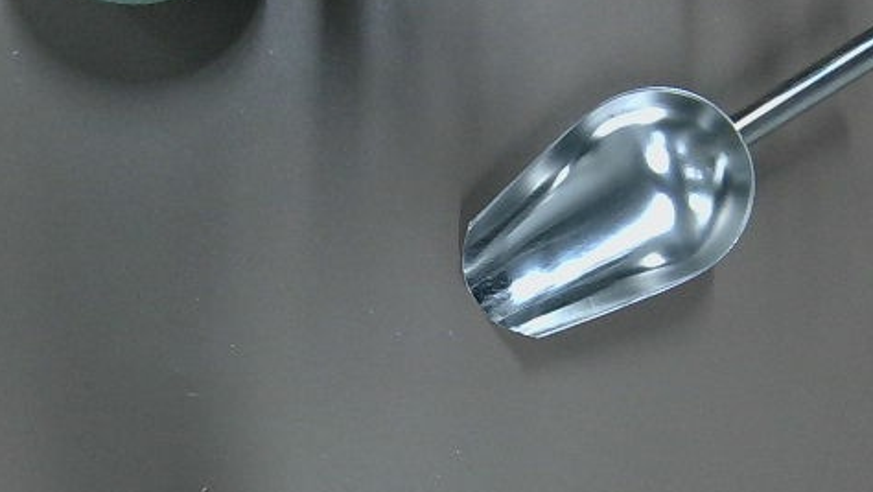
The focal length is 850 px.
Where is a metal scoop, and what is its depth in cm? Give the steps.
Pixel: (636, 201)
Endpoints: (655, 87), (726, 251)
Size in pixels = √((726 - 655)² + (251 - 87)²) = 179 px
Actual size ≈ 8.9 cm
Depth = focal length × actual size / size in pixels = 850 × 8.9 / 179 = 42.3 cm
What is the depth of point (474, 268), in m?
0.443
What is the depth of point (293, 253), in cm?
44.7
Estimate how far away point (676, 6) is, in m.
0.461
